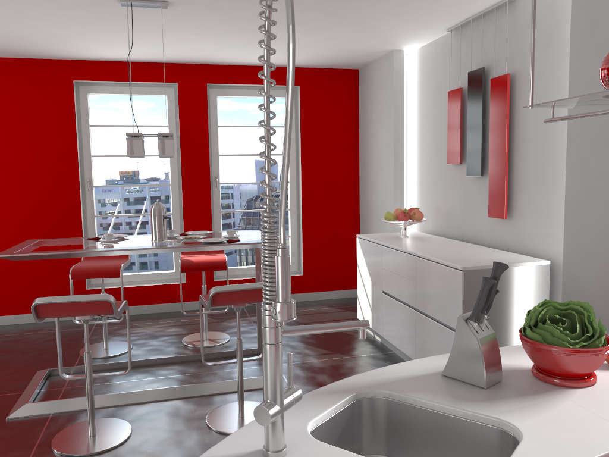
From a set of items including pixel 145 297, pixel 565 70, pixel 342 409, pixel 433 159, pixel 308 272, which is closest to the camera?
pixel 342 409

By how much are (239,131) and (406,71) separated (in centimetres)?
188

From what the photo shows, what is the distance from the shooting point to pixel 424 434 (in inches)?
51.6

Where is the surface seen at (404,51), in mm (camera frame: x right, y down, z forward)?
(967, -1708, 5092)

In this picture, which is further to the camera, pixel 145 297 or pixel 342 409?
pixel 145 297

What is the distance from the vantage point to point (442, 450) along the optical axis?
1.29 m

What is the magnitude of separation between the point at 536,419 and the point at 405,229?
3399 mm

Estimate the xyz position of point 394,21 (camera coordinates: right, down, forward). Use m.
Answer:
(0.69, -1.60, 4.07)

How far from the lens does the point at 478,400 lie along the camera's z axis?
1.30m

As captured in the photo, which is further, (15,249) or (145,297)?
(145,297)

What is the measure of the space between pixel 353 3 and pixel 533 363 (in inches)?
113

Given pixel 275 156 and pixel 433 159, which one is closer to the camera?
pixel 433 159

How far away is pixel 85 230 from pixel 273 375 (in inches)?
196

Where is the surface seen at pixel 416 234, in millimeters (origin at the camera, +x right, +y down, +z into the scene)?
(1004, 56, 4750)

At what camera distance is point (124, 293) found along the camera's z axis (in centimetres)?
552

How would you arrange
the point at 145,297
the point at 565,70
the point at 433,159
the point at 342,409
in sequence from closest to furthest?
the point at 342,409
the point at 565,70
the point at 433,159
the point at 145,297

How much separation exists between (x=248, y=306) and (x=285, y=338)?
1229 millimetres

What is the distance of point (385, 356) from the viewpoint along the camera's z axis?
4.16 m

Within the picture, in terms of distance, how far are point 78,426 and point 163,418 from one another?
480 millimetres

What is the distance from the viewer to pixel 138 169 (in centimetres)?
556

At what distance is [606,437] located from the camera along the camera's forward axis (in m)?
1.11

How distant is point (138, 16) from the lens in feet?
12.6

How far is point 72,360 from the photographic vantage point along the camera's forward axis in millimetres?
4184
